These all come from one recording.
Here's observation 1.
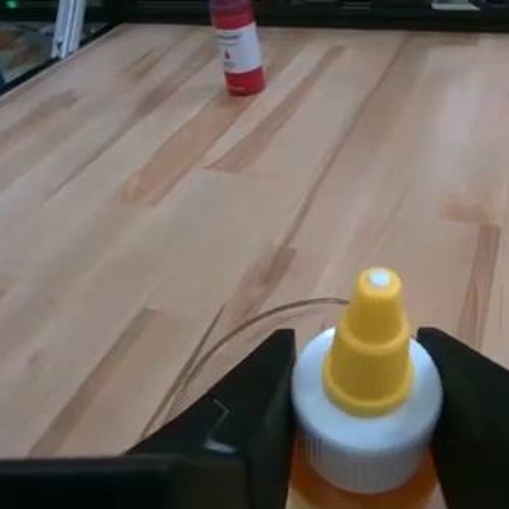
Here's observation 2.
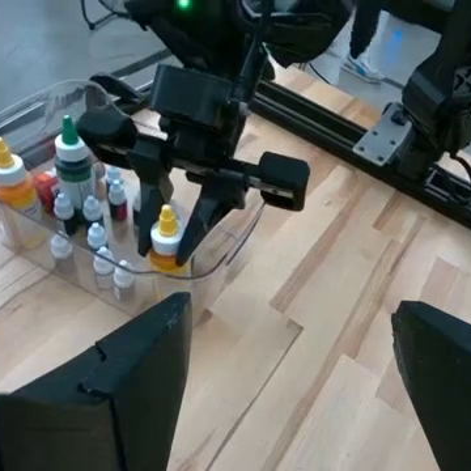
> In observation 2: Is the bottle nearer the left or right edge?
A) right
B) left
B
